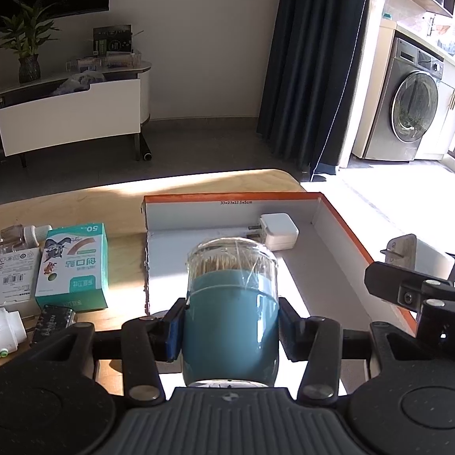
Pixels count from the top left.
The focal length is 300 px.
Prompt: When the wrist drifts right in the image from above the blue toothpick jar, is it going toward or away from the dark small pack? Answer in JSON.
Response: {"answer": "away from"}

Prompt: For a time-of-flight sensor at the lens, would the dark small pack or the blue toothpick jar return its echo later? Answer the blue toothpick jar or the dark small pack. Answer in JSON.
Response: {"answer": "the dark small pack"}

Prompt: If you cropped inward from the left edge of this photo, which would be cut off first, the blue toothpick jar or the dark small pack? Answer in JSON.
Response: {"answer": "the dark small pack"}

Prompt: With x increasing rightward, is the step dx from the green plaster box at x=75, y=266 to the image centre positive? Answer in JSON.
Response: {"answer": "yes"}

